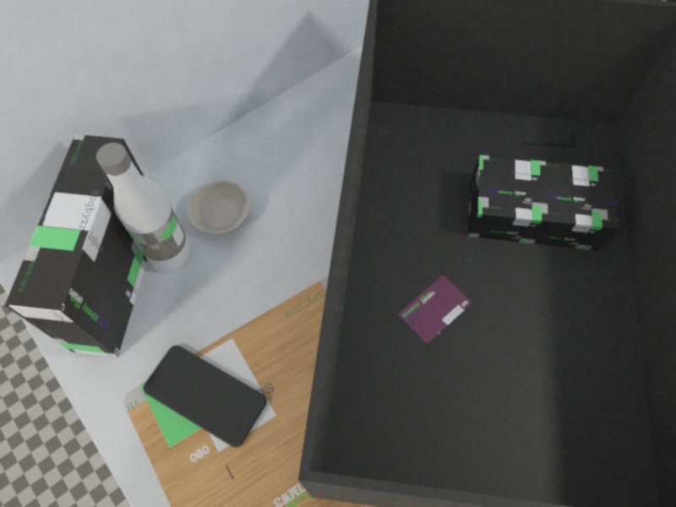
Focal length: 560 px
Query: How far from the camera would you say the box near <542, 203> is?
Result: 74.3cm.
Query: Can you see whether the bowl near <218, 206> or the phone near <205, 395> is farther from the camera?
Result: The bowl.
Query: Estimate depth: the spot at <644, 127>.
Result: 77.9cm.
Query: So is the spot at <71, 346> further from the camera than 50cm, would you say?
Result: Yep.
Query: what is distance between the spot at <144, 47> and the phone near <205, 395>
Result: 43.2cm.
